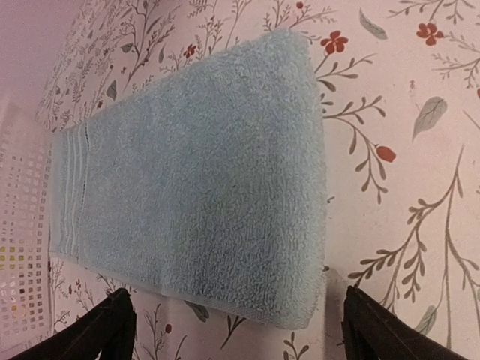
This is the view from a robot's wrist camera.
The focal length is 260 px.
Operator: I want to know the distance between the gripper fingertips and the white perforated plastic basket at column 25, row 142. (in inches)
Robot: 12.0 inches
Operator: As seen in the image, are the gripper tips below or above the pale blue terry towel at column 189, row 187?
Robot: Below
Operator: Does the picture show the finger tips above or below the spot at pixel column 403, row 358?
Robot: Above
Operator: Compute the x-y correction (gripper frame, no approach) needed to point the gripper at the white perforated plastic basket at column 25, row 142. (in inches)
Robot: Left: 10.0 inches / up: 1.0 inches
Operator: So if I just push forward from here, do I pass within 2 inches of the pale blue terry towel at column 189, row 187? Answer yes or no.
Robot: Yes
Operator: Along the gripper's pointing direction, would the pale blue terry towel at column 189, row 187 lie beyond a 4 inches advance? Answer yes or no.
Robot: No
